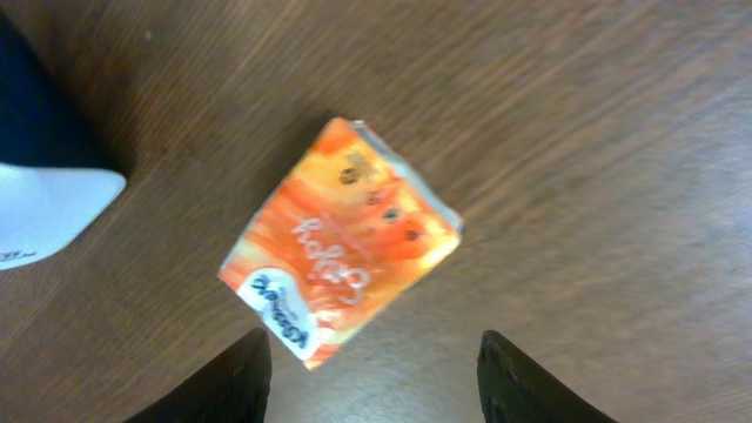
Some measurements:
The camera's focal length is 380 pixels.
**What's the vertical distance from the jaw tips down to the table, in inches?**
2.2

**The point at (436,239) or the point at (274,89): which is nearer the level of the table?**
point at (274,89)

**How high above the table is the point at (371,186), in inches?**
1.0

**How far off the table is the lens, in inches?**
5.3

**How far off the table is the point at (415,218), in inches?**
1.0

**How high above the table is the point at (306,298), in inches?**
1.1

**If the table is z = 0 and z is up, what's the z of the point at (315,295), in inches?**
1.1

